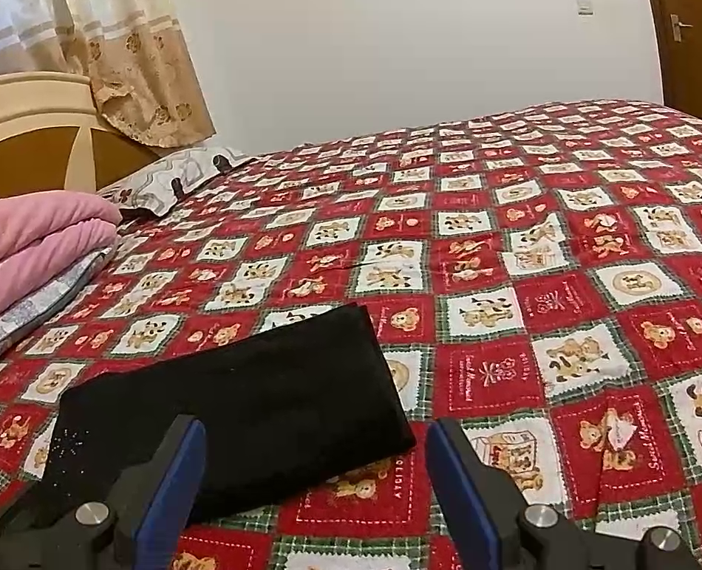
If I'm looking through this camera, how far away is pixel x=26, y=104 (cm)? 96.3cm
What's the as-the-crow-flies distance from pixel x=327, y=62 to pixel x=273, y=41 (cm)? 30.3cm
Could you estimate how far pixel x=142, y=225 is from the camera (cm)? 103.5cm
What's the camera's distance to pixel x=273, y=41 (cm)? 207.2cm
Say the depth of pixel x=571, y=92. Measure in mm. 2014mm
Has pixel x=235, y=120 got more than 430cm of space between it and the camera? no
